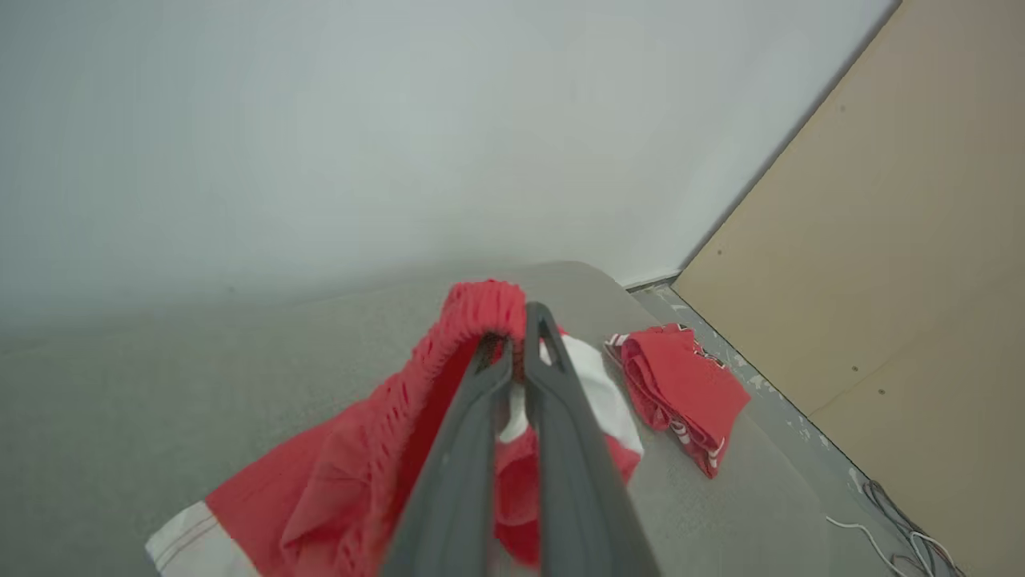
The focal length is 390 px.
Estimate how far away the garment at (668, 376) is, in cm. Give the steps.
Real size ≈ 15.9 cm
Edge pixels: (627, 334), (728, 437)
Size in the image = √((728 - 627)² + (437 - 334)²) = 144 px
Distance from the camera = focal length × real size / size in the image = 390 × 15.9 / 144 = 43.1 cm
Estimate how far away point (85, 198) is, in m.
0.303
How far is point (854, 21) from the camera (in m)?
0.776
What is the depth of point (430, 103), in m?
0.434
